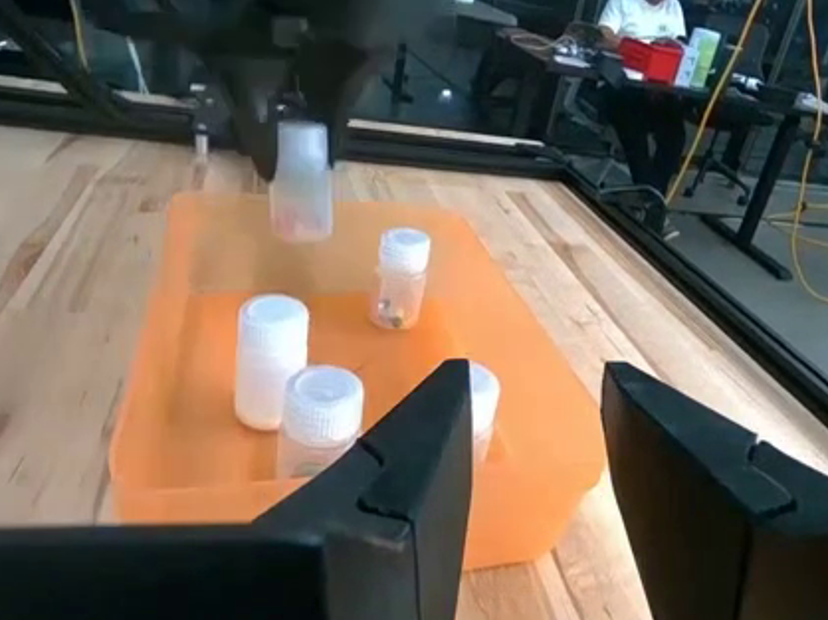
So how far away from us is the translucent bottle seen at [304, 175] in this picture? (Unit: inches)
approx. 13.9in

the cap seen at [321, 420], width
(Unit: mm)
approx. 29mm

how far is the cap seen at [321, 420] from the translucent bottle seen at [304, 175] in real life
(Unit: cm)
approx. 15.6cm

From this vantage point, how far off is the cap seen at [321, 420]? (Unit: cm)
approx. 24.9cm

